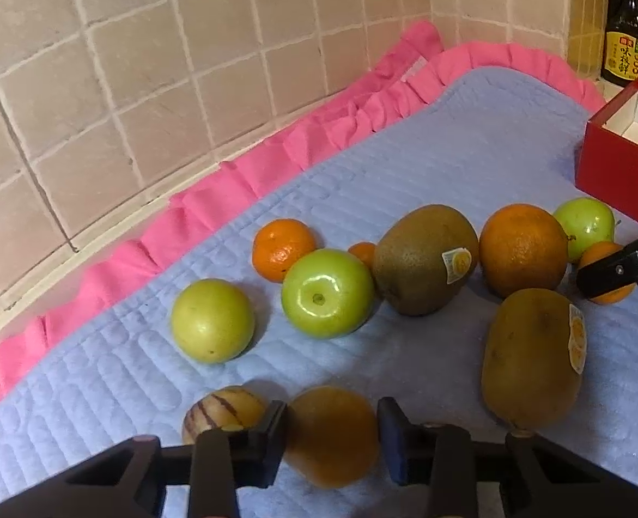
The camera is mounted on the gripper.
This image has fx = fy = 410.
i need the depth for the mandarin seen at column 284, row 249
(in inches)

9.7 inches.

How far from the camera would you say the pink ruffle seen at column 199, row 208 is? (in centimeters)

About 30.6 centimeters from the camera.

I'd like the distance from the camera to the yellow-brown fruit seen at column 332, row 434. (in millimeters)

The camera is 130 millimeters from the yellow-brown fruit seen at column 332, row 434.

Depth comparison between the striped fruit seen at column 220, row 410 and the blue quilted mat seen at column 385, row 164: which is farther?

The blue quilted mat sits farther back.

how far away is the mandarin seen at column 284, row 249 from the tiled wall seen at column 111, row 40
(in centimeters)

Roughly 21.0 centimeters.

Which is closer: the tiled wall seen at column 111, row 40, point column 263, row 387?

Point column 263, row 387 is closest.

